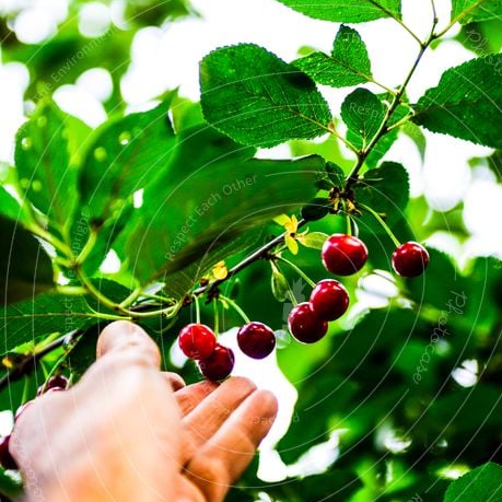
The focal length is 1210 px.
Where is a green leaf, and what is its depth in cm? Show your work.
Pixel: (211, 207)
Opposite edges: (121, 255), (316, 156)
Apparent size = sqrt((316 - 121)**2 + (255 - 156)**2) = 219 px
Real size ~ 7.5 cm
Depth = focal length * real size / apparent size = 1210 * 7.5 / 219 = 41.4 cm
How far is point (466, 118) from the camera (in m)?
0.399
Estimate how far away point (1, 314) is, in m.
0.431
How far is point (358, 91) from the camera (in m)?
0.409
